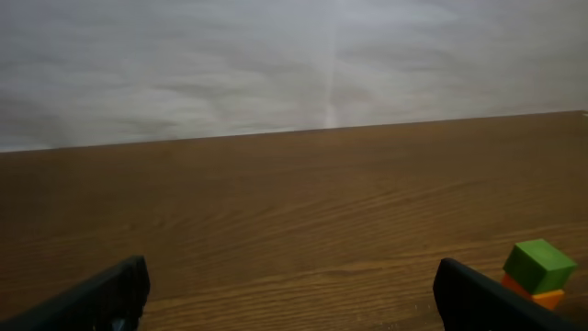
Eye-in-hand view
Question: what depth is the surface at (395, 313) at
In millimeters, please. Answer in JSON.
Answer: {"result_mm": 279}

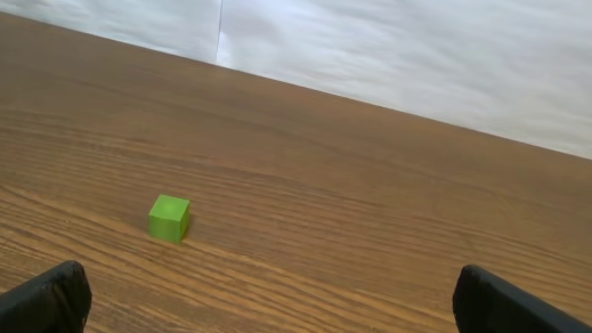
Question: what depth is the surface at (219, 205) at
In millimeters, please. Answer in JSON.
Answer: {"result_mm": 354}

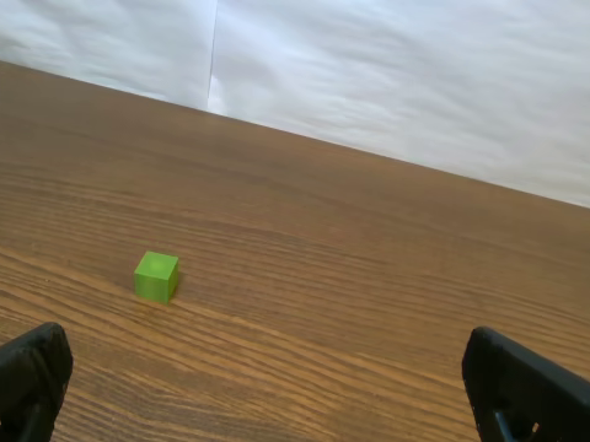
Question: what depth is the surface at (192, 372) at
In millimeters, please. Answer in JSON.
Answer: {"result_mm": 261}

